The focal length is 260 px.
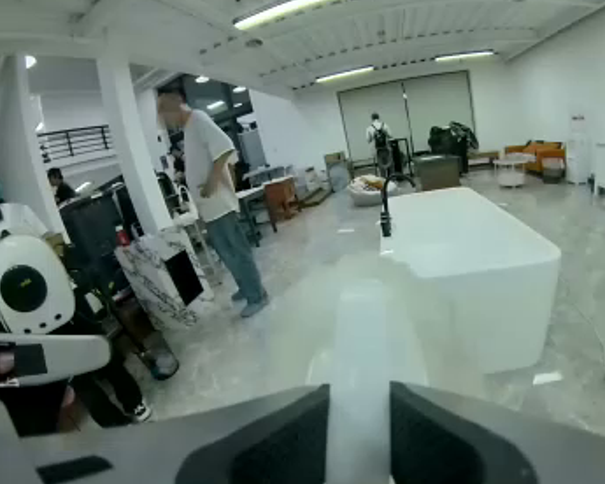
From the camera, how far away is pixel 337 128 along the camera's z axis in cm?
616.4

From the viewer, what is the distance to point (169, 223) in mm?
2697

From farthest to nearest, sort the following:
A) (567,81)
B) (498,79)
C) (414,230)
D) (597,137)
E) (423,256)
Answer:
(498,79), (567,81), (597,137), (414,230), (423,256)

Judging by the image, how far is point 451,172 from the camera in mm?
2703

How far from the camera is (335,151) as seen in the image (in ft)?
20.88

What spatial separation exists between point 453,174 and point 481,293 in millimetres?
2386

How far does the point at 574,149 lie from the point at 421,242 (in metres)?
4.33

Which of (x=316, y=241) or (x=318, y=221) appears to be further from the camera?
(x=318, y=221)

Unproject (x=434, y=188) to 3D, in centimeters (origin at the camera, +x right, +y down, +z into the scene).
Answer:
(150.9, -64.7, 280.7)

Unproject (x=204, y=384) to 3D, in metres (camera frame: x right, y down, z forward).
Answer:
(-0.621, 0.845, 1.484)

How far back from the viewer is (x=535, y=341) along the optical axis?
812 mm

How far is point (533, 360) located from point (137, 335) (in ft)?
9.40

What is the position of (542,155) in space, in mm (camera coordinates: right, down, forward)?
(4212, -1672, 3446)

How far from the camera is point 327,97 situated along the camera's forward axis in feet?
19.58

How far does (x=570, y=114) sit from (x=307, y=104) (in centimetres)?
558.3

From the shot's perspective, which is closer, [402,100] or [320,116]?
[402,100]

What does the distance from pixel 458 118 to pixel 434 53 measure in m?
1.58

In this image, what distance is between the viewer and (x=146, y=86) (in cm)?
795.4

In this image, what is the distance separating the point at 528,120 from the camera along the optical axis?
13.592 ft

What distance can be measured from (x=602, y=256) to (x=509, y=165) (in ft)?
11.28

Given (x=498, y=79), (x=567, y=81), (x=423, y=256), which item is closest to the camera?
(x=423, y=256)

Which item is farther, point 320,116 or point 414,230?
point 320,116

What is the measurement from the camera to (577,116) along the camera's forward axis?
2566 mm
